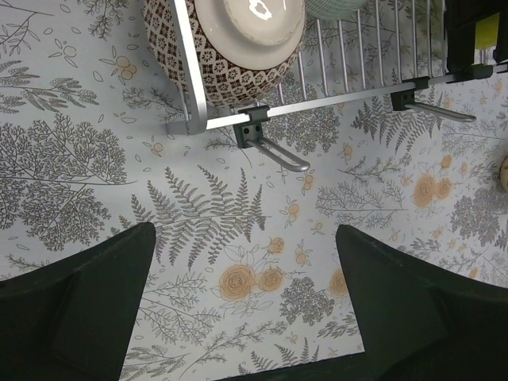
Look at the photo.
Query: The gripper needs to line up with the brown-patterned bowl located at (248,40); what side-to-side move does that take?
Result: 0.1 centimetres to the right, approximately.
Query: What's the approach distance from the fingertips to the dish rack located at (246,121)?
Result: 10.1 centimetres from the fingertips.
Query: Along the approach direction, how far must the gripper still advance to reach the floral cloth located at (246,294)?
Result: 4.9 centimetres ahead.
